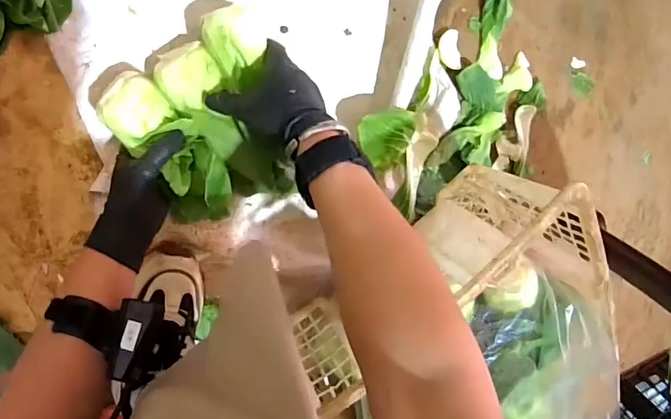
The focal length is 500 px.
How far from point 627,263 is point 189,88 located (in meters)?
0.594

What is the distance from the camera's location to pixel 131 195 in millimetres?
410

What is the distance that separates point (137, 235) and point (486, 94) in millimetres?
468

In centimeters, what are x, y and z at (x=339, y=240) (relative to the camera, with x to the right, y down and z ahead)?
(0.3, 2.1, 34.9)

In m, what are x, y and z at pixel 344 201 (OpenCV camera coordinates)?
(0.006, -0.005, 0.349)

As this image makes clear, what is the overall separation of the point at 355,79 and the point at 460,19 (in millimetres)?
172

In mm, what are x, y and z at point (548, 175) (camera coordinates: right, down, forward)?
(347, -51, 748)

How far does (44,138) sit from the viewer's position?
0.448m

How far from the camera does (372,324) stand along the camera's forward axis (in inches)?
12.44

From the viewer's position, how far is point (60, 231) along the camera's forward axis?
1.591 feet

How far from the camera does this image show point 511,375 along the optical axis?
0.459 m

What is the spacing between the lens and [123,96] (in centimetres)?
41.5

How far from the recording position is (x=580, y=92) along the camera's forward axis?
72.3 cm

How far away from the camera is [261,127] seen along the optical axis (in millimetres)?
404

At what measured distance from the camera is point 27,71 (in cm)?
41.8
